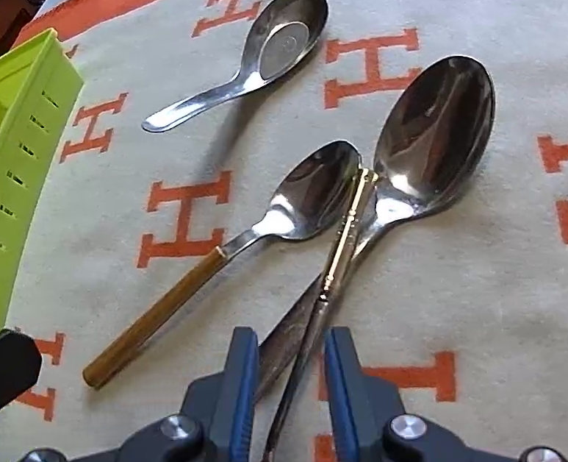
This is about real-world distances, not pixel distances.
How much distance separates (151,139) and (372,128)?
4.72 inches

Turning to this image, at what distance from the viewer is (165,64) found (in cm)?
25.8

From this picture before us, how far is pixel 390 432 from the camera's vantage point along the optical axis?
7.7cm

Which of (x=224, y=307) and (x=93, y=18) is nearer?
(x=224, y=307)

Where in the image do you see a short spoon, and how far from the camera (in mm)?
[267, 52], 217 mm

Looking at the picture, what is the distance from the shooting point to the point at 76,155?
0.26 m

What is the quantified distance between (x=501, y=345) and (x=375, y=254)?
0.181 feet

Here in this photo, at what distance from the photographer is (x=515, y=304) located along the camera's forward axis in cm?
13.2

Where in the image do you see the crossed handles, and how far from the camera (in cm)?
(300, 343), 15.2 cm

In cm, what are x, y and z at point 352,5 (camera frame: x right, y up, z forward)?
(3.7, 12.1, 21.8)

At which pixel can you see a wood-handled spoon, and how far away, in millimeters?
(259,232), 174 millimeters

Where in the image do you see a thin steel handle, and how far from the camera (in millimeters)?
(292, 386), 146 millimeters

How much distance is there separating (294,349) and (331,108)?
105 millimetres

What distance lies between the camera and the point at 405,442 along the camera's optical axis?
2.92 inches

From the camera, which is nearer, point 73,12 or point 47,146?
point 47,146

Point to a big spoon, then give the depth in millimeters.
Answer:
[436, 137], 148 millimeters

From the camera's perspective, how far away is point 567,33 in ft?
0.54

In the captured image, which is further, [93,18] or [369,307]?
[93,18]

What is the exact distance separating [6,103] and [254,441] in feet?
1.12

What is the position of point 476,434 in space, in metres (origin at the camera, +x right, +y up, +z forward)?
(0.059, -0.063, 0.120)

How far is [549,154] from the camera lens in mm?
147

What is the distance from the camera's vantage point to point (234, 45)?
0.785ft
